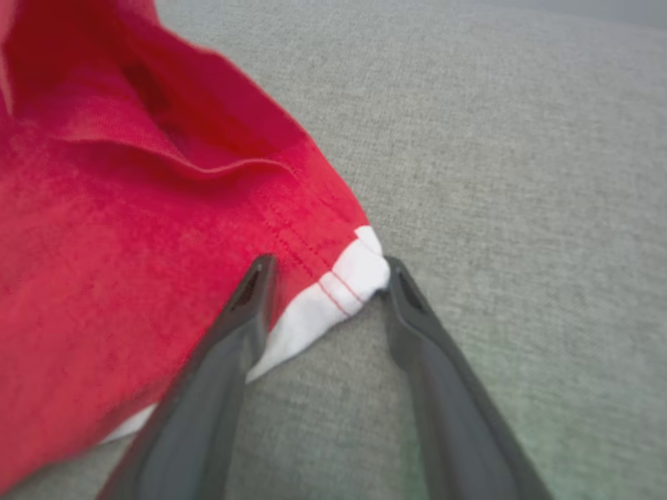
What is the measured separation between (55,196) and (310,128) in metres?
0.092

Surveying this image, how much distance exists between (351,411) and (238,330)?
0.108 ft

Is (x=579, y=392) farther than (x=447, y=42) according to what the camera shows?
No

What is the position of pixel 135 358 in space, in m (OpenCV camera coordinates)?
(-0.052, 0.028, 0.087)

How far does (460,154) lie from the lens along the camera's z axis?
12.0 cm

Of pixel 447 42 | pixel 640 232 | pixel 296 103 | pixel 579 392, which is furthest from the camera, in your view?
pixel 447 42

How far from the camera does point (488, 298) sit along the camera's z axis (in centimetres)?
9.3

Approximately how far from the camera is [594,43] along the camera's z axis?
16.2cm

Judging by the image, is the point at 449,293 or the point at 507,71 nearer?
the point at 449,293

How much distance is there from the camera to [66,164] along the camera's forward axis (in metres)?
0.115

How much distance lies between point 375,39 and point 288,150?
0.293ft

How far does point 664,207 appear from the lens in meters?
0.107

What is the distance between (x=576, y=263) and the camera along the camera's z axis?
3.85 inches

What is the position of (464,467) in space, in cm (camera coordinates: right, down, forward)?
(2.2, 3.6, 5.6)

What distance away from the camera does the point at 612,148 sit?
0.120 metres

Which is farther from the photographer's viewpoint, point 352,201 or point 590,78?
point 590,78

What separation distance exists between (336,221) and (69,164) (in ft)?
0.315

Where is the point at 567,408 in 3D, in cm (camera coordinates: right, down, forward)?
(5.6, 3.8, 7.9)

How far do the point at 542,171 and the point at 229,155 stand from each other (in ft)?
0.358

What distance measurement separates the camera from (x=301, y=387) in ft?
0.274

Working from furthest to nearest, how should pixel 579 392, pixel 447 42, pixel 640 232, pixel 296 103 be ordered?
pixel 447 42
pixel 296 103
pixel 640 232
pixel 579 392

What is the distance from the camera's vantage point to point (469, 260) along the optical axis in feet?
0.325

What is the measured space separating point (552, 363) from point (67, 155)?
6.46 inches
